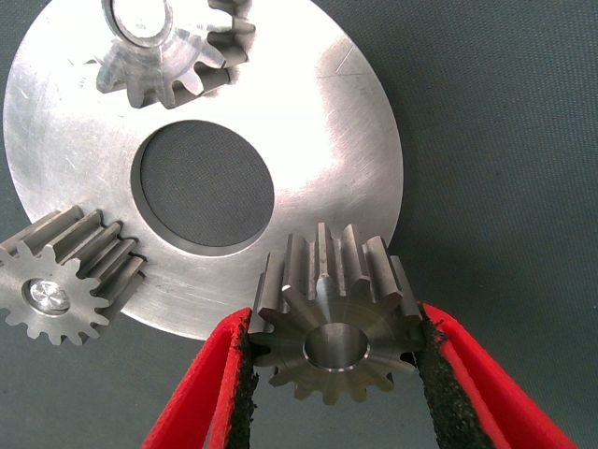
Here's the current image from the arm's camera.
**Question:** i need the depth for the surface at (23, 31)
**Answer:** approximately 109 mm

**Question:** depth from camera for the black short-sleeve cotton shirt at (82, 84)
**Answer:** I'd need a view that shows the black short-sleeve cotton shirt, and this one doesn't.

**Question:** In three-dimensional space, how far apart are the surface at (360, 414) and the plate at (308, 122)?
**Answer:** approximately 149 mm

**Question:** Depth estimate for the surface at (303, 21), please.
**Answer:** approximately 99 mm

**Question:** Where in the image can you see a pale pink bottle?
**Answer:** I can't tell, because I don't see any pale pink bottle.

